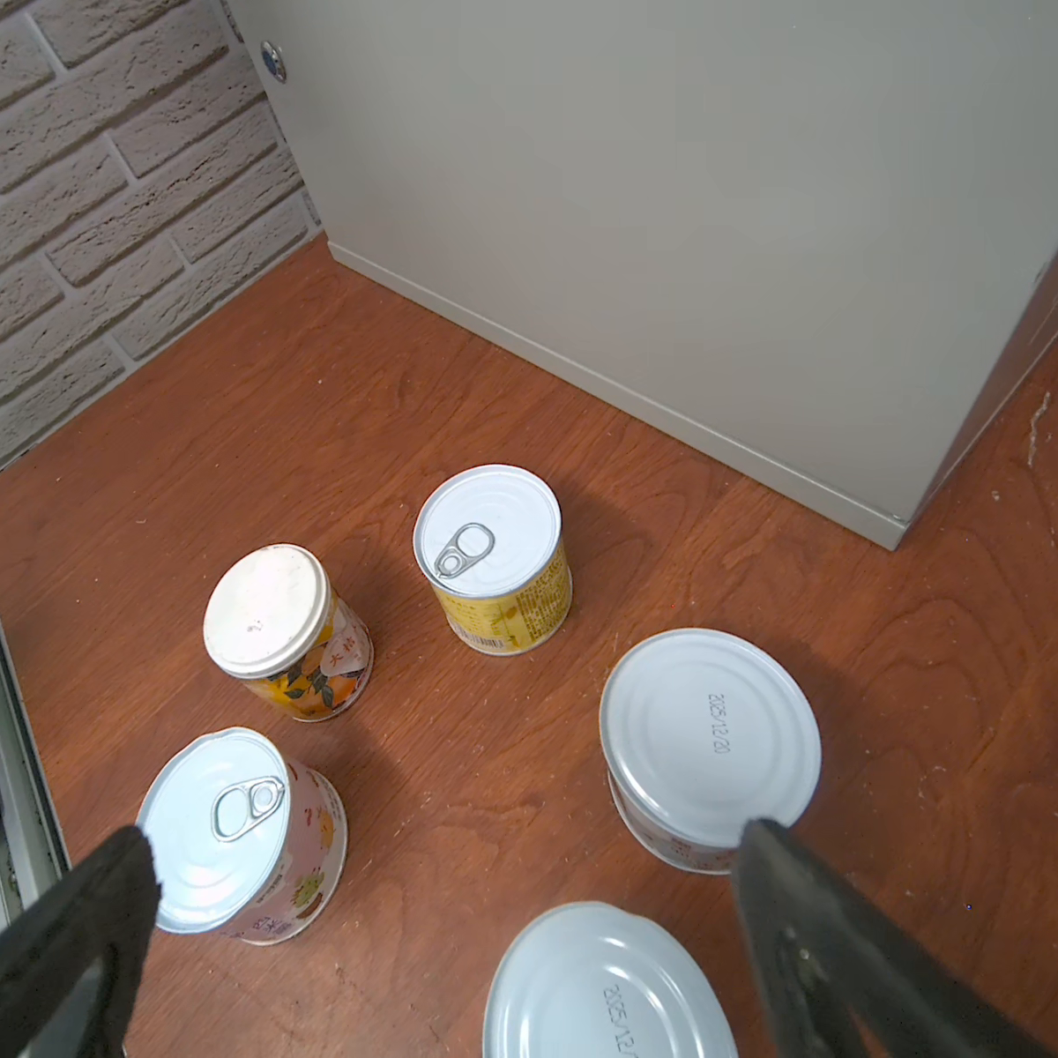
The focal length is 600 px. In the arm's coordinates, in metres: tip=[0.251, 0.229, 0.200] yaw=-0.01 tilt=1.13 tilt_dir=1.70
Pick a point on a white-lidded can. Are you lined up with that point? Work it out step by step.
White-lidded can: pixel (710, 729)
Spot straight below the gripper: (547, 925)
Gap right in the picture ≈ 0.066 m
Gap up in the picture ≈ 0.056 m
Picture right, in the arm's axes = (cos(yaw), sin(yaw)) = (cos(-0.01), sin(-0.01)) = (1.000, -0.010)
Picture up, in the arm's axes = (-sin(yaw), cos(yaw)) = (0.010, 1.000)
Move = gap right × picture right + gap up × picture up = 0.066 × (1.000, -0.010) + 0.056 × (0.010, 1.000) = (0.067, 0.055) m
Goal = tip + move = (0.251, 0.229) + (0.067, 0.055) = (0.318, 0.284) m
Length of the move = √(0.067² + 0.055²) = 0.087 m
Lined up (within 0.02 m)? 0.087 ≥ 0.02, so no
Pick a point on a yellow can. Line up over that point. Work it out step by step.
Yellow can: pixel (487, 531)
Spot straight below the gripper: (547, 925)
Gap right in the picture ≈ -0.013 m
Gap up in the picture ≈ 0.157 m
Picture right, in the arm's axes = (cos(yaw), sin(yaw)) = (cos(-0.01), sin(-0.01)) = (1.000, -0.010)
Picture up, in the arm's axes = (-sin(yaw), cos(yaw)) = (0.010, 1.000)
Move = gap right × picture right + gap up × picture up = -0.013 × (1.000, -0.010) + 0.157 × (0.010, 1.000) = (-0.011, 0.157) m
Goal = tip + move = (0.251, 0.229) + (-0.011, 0.157) = (0.240, 0.386) m
Length of the move = √((-0.011)² + 0.157²) = 0.157 m
Lined up already (within 0.02 m)? 0.157 ≥ 0.02, so no
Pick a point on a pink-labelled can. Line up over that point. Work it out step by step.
Pink-labelled can: pixel (245, 824)
Spot straight below the gripper: (547, 925)
Gap right in the picture ≈ -0.122 m
Gap up in the picture ≈ 0.037 m
Picture right, in the arm's axes = (cos(yaw), sin(yaw)) = (cos(-0.01), sin(-0.01)) = (1.000, -0.010)
Picture up, in the arm's axes = (-sin(yaw), cos(yaw)) = (0.010, 1.000)
Move = gap right × picture right + gap up × picture up = -0.122 × (1.000, -0.010) + 0.037 × (0.010, 1.000) = (-0.122, 0.038) m
Goal = tip + move = (0.251, 0.229) + (-0.122, 0.038) = (0.129, 0.267) m
Length of the move = √((-0.122)² + 0.038²) = 0.128 m
Lined up already (within 0.02 m)? 0.128 ≥ 0.02, so no
